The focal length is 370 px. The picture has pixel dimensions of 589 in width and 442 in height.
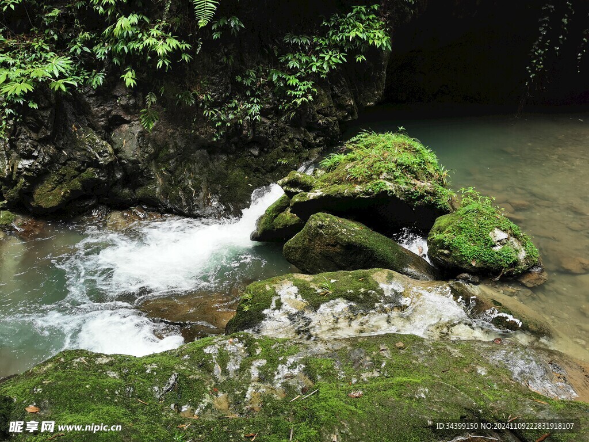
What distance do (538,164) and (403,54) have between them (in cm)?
542

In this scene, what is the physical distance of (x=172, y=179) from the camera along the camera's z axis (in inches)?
317

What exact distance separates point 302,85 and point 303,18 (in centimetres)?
151

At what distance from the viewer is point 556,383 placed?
3.08 metres

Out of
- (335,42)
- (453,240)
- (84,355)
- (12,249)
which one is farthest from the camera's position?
(335,42)

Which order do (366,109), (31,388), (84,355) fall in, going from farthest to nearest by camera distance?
1. (366,109)
2. (84,355)
3. (31,388)

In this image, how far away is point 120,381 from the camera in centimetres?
243

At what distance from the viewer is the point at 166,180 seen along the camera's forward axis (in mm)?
8008

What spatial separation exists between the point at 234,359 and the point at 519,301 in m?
3.62

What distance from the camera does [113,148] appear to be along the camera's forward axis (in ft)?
25.3

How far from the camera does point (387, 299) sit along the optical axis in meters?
4.13

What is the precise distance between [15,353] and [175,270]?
235cm

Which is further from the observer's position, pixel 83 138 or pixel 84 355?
pixel 83 138

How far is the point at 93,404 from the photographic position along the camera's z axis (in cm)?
212

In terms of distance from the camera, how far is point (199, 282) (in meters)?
5.98

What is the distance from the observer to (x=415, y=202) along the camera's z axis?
19.4 ft

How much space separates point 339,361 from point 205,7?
671 cm

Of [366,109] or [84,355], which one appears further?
[366,109]

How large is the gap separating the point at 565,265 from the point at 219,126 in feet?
21.7

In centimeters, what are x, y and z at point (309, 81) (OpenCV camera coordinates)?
(33, -305, 817)

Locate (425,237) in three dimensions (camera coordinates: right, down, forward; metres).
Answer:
(2.18, 0.28, 6.20)

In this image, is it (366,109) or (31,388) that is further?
(366,109)

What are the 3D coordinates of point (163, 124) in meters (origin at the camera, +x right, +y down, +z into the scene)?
(-2.77, -2.04, 7.89)
